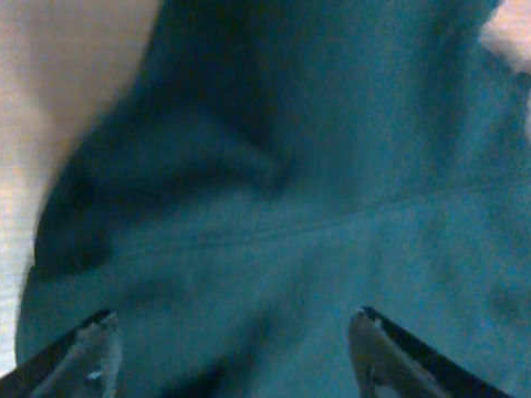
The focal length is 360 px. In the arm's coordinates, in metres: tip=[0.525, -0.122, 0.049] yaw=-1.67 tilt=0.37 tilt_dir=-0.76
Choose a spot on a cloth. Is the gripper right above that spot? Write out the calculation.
Cloth: pixel (308, 180)
Spot straight below the gripper: (203, 262)
Error right in the image ≈ 0.042 m
Error up in the image ≈ 0.033 m
Image right, in the arm's axes = (cos(yaw), sin(yaw)) = (cos(-1.67), sin(-1.67)) = (-0.099, -0.995)
Image up, in the arm's axes = (-sin(yaw), cos(yaw)) = (0.995, -0.099)
Move = error right × image right + error up × image up = 0.042 × (-0.099, -0.995) + 0.033 × (0.995, -0.099) = (0.029, -0.045) m
Goal = tip + move = (0.525, -0.122) + (0.029, -0.045) = (0.554, -0.167) m
Distance to move = √(0.029² + (-0.045)²) = 0.054 m
Lined up (within 0.02 m)? 0.054 ≥ 0.02, so no
